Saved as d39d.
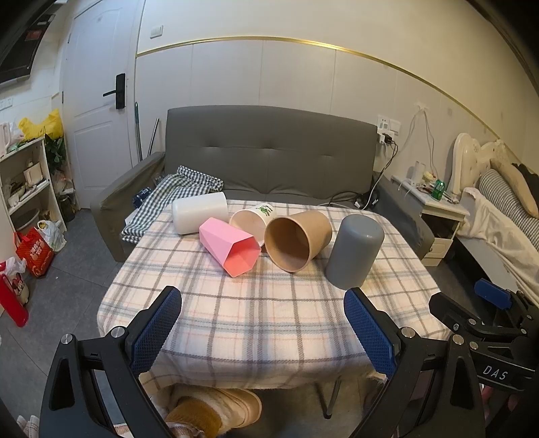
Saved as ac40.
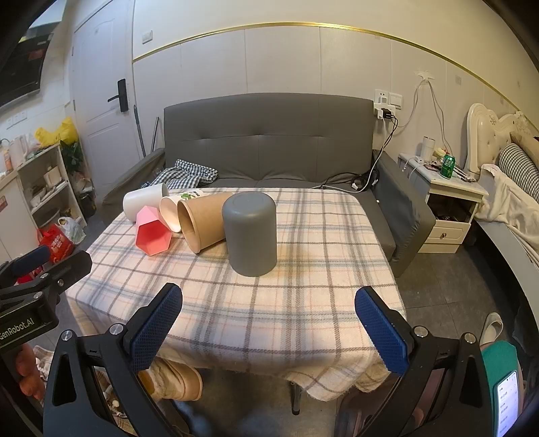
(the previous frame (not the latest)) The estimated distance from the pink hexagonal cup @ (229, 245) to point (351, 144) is 0.957 m.
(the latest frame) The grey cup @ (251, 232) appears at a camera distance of 0.245 m.
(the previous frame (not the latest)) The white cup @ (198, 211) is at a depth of 0.358 m.
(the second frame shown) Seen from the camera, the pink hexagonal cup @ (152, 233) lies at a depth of 0.328 m.
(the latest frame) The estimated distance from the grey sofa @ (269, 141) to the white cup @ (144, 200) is 0.750 m.
